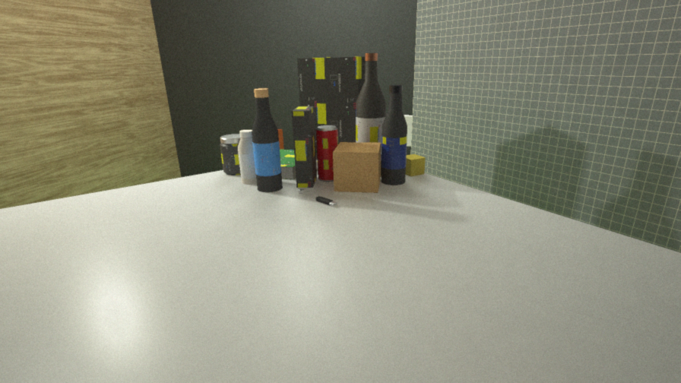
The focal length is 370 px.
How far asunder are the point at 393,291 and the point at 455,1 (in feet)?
3.379

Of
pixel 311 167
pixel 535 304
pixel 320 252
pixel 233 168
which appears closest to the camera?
pixel 535 304

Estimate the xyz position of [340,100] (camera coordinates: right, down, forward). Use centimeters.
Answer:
(0.1, -25.1, 101.9)

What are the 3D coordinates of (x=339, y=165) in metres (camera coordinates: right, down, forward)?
(-0.003, -0.059, 0.830)

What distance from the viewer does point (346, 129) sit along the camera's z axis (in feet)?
3.409

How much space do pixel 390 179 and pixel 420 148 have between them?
1.885 feet

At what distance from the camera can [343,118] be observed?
1.031 metres

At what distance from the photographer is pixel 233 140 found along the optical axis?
96.0cm

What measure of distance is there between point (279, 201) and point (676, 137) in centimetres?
85.5

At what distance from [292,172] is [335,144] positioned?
0.135 m

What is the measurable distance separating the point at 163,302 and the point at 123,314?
0.146 ft

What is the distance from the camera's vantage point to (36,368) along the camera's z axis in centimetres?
37.2

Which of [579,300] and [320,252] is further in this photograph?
[320,252]

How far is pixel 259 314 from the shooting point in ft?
1.456

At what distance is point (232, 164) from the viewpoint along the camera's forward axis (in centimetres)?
97.7

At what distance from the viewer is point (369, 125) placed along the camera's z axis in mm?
912

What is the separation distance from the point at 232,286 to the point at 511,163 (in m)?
0.923

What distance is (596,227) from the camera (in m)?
0.647

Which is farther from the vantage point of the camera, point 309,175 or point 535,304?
point 309,175

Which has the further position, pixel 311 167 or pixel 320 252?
pixel 311 167

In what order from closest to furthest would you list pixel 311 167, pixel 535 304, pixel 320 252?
pixel 535 304
pixel 320 252
pixel 311 167

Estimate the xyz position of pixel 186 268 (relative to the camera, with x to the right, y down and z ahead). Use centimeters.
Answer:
(-22.9, 11.5, 54.8)

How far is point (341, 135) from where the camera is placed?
3.451ft
